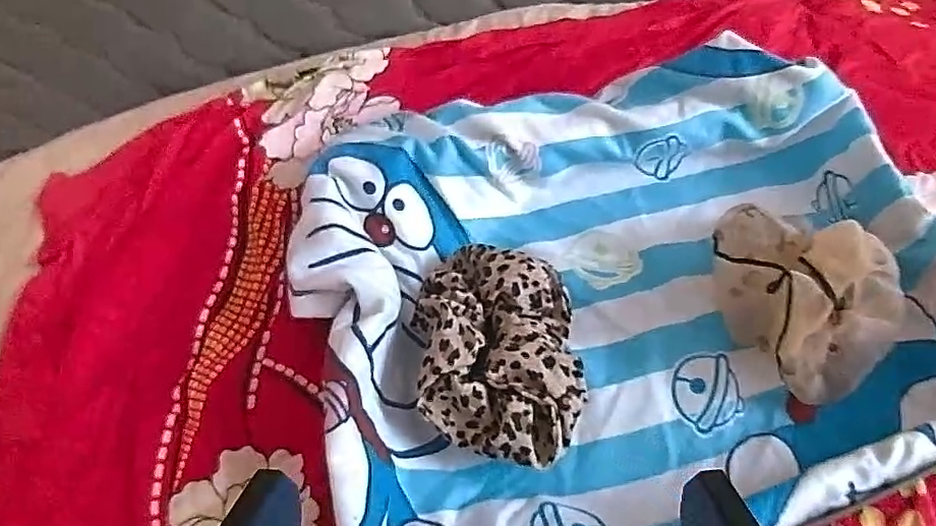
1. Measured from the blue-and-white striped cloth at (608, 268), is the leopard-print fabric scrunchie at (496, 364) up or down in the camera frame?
down
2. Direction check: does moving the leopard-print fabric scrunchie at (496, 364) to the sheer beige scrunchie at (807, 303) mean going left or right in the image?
right
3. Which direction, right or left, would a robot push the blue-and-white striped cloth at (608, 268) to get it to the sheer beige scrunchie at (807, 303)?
right
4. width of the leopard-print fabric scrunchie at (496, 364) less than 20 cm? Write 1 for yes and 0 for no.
1
